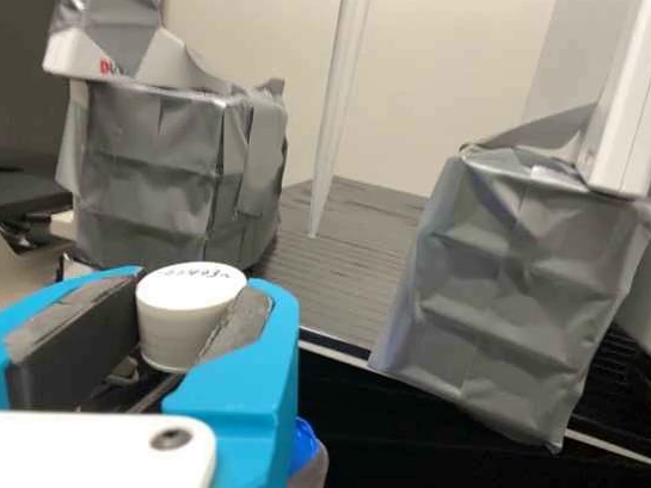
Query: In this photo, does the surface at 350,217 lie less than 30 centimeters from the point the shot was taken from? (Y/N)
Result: N
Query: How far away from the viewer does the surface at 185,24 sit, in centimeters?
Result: 88.3 centimeters
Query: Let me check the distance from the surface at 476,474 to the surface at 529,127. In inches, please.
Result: 12.4 inches
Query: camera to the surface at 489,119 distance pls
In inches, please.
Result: 28.7 inches
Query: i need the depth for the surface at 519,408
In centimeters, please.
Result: 23.4 centimeters
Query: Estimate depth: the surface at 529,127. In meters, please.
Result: 0.262 meters
